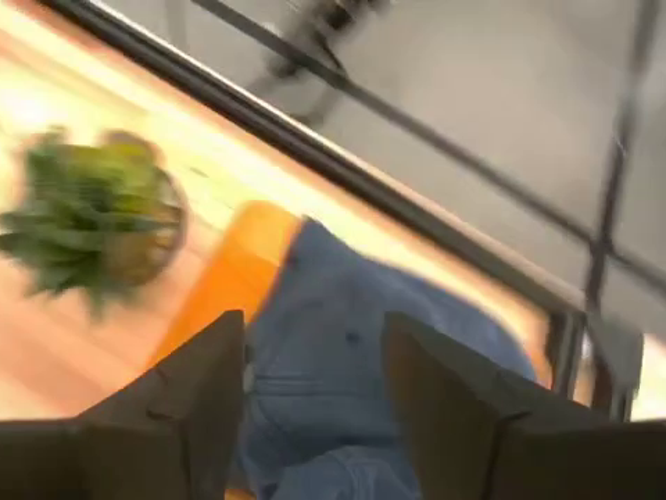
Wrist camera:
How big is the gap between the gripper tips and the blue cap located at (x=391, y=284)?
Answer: approx 16.6 centimeters
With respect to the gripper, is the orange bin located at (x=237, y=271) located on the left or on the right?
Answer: I'd say left.
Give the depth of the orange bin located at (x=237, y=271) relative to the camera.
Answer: Somewhere near 33.6 centimeters.
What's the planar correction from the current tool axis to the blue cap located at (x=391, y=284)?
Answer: The sideways and vertical offset from the gripper's axis to the blue cap located at (x=391, y=284) is 5.7 centimeters to the right and 5.5 centimeters down.
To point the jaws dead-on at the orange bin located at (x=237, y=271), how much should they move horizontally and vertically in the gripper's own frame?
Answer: It's 4.0 centimeters to the left and 7.5 centimeters down in the gripper's frame.
